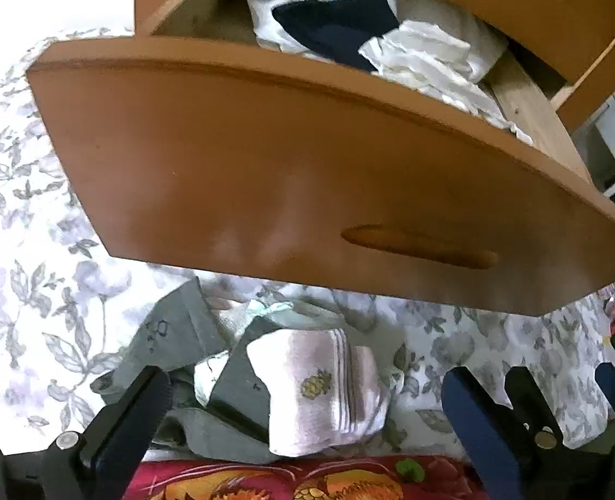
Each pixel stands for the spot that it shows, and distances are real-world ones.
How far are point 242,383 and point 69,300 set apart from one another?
0.206 m

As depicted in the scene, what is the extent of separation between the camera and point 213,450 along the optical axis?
201 mm

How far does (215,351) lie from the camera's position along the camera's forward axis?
0.245 meters

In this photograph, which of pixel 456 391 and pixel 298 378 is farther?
pixel 298 378

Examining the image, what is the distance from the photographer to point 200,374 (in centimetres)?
24.8

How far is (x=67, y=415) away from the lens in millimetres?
224

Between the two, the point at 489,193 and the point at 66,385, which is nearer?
the point at 489,193

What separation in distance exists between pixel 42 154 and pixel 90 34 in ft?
1.158

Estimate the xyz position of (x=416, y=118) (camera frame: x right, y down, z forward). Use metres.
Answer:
(0.035, -0.043, 0.098)

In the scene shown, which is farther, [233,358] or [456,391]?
[233,358]

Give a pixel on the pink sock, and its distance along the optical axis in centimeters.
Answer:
[322,392], 19.7 centimeters

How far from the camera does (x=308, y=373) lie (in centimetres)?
19.8

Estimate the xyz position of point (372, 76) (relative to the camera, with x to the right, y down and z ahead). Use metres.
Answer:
(0.021, -0.057, 0.098)

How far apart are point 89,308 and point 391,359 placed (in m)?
0.320

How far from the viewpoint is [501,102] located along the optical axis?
336mm

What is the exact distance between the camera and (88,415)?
23.0 centimetres

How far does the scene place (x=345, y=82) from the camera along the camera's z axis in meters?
0.092

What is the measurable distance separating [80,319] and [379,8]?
396 mm

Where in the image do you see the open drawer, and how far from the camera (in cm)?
[305,185], 13.0 cm
